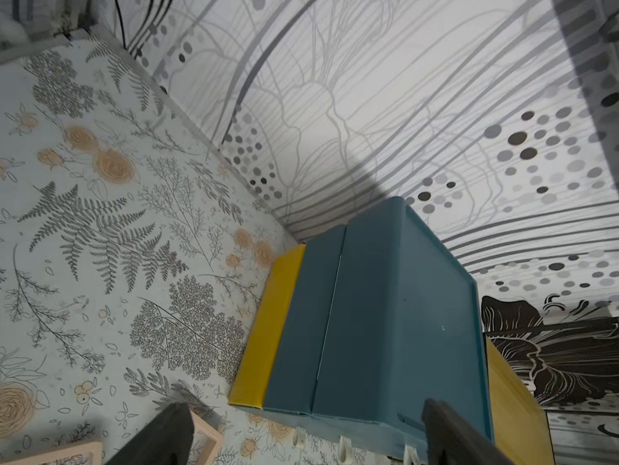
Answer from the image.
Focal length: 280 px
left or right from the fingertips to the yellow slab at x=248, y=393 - Left.
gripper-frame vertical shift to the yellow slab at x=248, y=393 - Down 19 cm.
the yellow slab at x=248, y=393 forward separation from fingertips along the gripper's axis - 15 cm.
